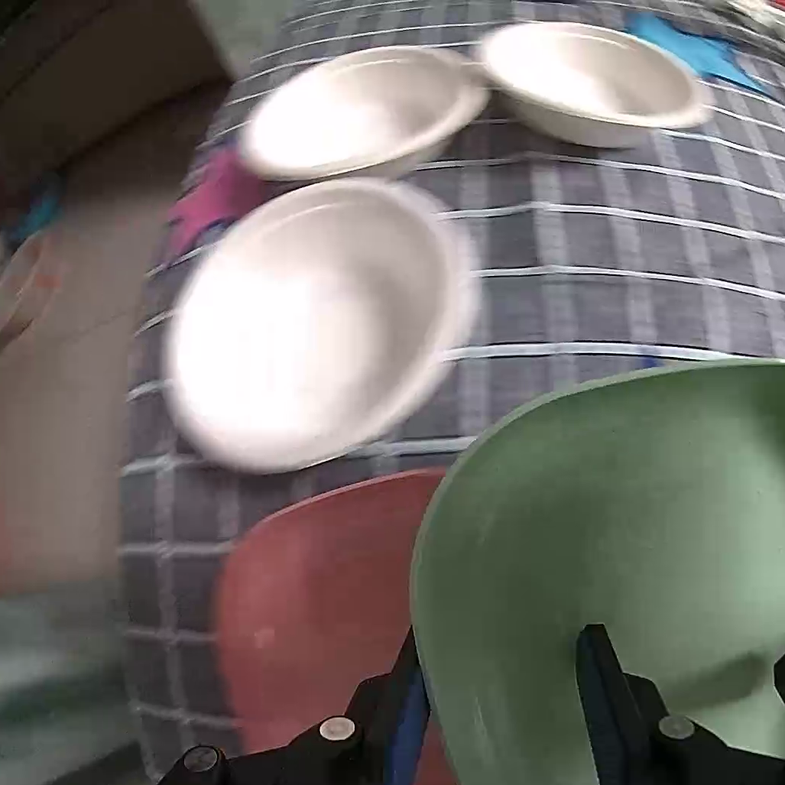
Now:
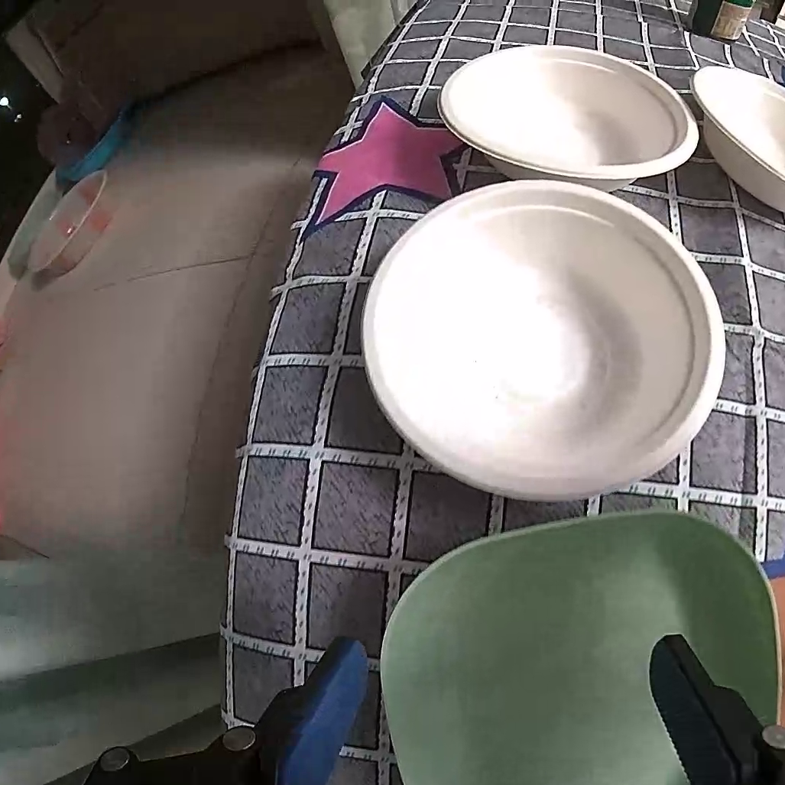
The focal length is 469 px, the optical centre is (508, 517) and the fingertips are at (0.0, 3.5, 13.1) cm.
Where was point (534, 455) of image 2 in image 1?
[329, 433]
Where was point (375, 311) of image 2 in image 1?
[178, 341]
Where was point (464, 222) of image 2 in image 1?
[248, 242]
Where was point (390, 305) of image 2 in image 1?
[192, 332]
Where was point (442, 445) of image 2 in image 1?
[233, 444]
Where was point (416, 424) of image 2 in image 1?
[213, 431]
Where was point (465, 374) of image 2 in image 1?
[263, 375]
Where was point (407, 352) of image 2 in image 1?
[211, 370]
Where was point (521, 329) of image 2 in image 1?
[315, 322]
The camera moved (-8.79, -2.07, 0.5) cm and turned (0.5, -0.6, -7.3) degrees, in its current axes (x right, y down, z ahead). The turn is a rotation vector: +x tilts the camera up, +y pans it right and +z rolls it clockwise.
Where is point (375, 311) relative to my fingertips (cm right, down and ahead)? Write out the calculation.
Same point in image 1: (178, 341)
Lens distortion: too large to triangulate
Depth ≈ 16.0 cm
Right of the camera ≈ -5.0 cm
Down from the camera ≈ -7.8 cm
From the fingertips = (right, down, depth) − fingertips = (-5.0, -7.8, 16.0) − (0.0, 3.5, 13.1) = (-5.0, -11.3, 2.9) cm
Between the fingers? no
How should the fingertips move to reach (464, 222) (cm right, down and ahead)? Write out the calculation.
Same point in image 1: (248, 242)
Lens distortion: too large to triangulate
Depth ≈ 16.8 cm
Right of the camera ≈ -1.9 cm
Down from the camera ≈ -12.4 cm
From the fingertips = (right, down, depth) − fingertips = (-1.9, -12.4, 16.8) − (0.0, 3.5, 13.1) = (-1.9, -15.9, 3.7) cm
Between the fingers? no
